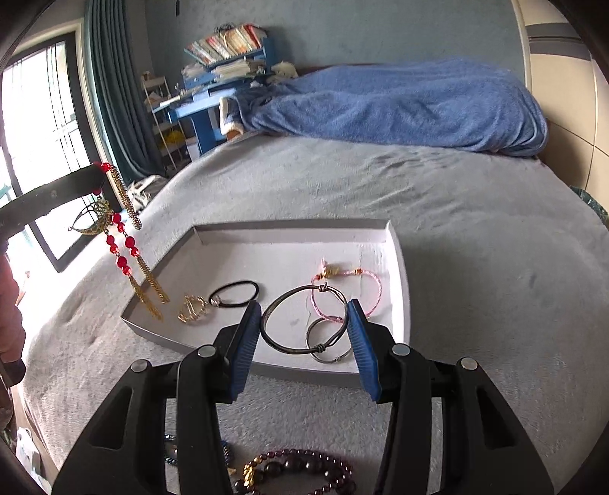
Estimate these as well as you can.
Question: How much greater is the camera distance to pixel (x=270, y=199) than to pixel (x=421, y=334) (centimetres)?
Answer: 26.2 centimeters

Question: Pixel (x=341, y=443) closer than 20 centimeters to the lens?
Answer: yes

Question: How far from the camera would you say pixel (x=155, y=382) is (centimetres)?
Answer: 6.1 centimeters

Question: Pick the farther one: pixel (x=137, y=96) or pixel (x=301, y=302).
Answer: pixel (x=137, y=96)

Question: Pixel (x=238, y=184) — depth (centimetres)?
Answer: 54.4 centimeters

